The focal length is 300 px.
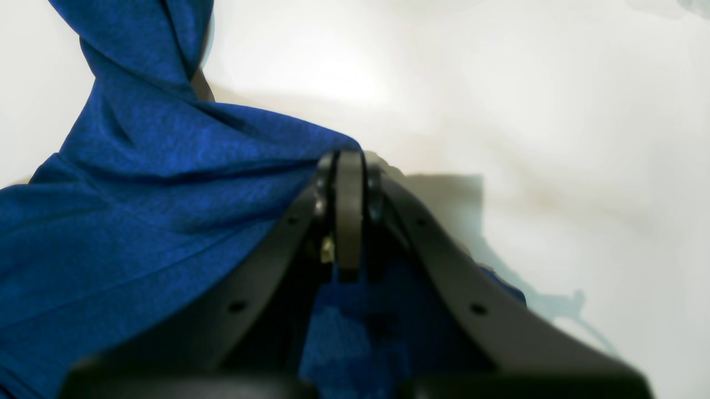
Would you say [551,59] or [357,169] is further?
[551,59]

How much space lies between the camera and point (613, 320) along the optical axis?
0.161 meters

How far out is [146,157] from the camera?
13.8 cm

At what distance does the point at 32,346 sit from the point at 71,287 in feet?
0.131

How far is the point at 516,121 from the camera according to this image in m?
0.149

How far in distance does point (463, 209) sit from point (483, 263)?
0.105 feet

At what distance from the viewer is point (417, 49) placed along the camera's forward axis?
14.8 cm

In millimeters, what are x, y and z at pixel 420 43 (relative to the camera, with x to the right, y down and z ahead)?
(31, -76, 147)

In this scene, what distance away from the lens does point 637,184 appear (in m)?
0.148

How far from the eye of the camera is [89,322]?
5.95 inches

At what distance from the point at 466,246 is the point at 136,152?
0.552 ft

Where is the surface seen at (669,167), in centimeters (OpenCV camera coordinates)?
(15.2, -1.6, 14.5)

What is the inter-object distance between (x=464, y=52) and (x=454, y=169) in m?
0.056

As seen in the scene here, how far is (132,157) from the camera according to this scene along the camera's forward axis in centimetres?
14.0

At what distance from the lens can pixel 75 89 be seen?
170 mm

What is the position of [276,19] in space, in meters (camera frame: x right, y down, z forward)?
(-0.040, -0.091, 0.152)

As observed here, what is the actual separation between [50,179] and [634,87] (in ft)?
0.941

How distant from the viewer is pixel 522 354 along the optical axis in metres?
0.048

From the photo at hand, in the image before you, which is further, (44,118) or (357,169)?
(44,118)

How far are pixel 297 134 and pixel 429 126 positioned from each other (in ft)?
0.216
